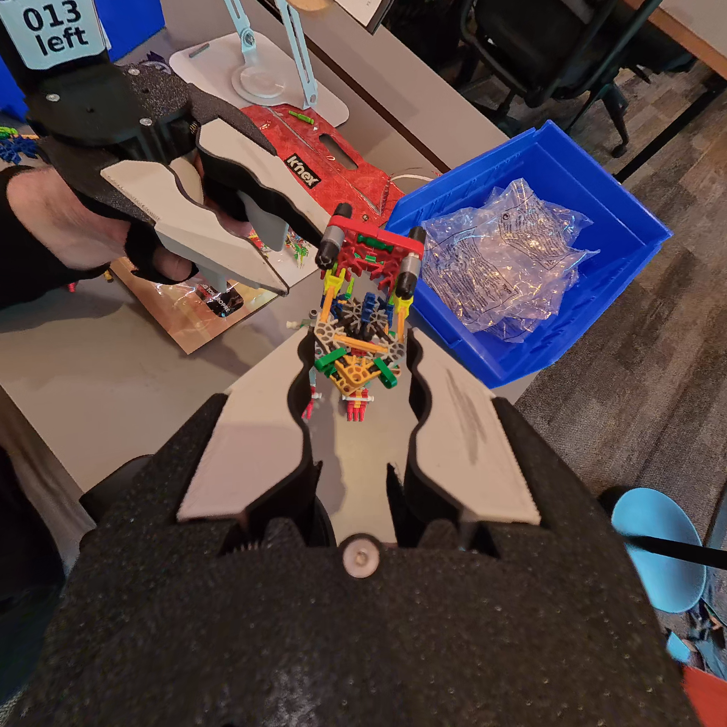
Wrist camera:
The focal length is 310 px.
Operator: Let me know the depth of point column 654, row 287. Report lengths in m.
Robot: 1.572 m or so.
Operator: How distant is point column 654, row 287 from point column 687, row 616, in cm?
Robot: I get 141.7 cm.
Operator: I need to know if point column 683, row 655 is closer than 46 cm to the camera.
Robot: no
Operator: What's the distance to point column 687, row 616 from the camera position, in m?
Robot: The depth is 1.054 m.
